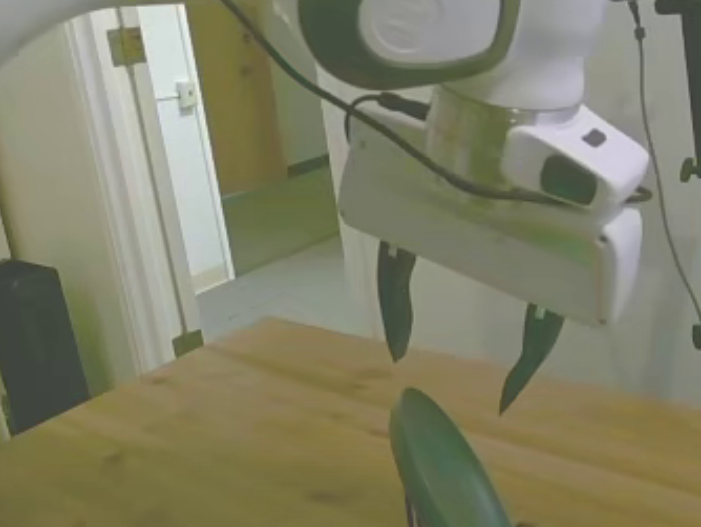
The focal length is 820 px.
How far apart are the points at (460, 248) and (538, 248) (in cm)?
5.3
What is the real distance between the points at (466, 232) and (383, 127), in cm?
8.6
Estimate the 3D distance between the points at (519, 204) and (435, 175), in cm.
5.7
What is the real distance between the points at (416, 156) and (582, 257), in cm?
11.9
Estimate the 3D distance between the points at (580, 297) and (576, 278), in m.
0.012
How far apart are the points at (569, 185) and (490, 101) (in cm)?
6.3
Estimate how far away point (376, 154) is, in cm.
53.1
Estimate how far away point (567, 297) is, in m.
0.492
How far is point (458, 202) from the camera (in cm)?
51.3
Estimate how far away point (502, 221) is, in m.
0.501
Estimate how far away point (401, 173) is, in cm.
52.9
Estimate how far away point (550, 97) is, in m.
0.446
